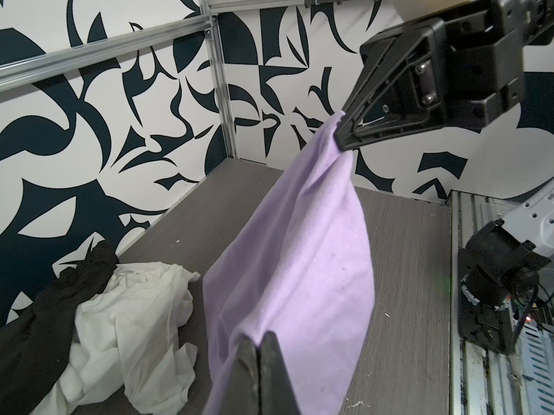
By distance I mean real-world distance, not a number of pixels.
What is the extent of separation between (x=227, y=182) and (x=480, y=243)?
648 millimetres

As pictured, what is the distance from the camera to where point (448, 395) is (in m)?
0.404

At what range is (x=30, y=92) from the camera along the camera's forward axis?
424mm

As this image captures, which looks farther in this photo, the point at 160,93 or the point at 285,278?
the point at 160,93

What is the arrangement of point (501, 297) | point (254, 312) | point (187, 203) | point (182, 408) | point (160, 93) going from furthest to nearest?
point (187, 203)
point (160, 93)
point (501, 297)
point (182, 408)
point (254, 312)

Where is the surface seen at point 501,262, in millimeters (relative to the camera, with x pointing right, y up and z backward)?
(338, -78, -419)

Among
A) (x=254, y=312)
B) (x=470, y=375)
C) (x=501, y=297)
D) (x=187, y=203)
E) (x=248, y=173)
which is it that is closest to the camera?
(x=254, y=312)

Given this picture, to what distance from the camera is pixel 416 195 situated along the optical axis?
798 millimetres

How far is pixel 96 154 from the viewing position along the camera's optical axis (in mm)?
557

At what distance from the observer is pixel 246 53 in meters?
0.764

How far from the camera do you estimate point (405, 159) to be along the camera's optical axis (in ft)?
2.458

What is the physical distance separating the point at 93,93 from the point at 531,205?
0.811 m

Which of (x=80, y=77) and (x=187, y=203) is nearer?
(x=80, y=77)

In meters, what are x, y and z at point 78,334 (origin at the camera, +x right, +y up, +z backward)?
(-0.329, -0.196, -0.399)

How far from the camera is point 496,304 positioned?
47.5 cm

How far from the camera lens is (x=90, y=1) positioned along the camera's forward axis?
0.472 m

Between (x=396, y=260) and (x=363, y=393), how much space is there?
26.9 cm

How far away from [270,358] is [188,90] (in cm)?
82.4

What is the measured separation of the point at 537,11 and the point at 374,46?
10.8 centimetres

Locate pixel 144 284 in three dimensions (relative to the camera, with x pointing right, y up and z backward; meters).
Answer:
(-0.266, -0.145, -0.493)

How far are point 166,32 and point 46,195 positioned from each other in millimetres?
451

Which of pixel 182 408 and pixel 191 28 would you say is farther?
pixel 191 28

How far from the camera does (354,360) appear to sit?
12.9 cm
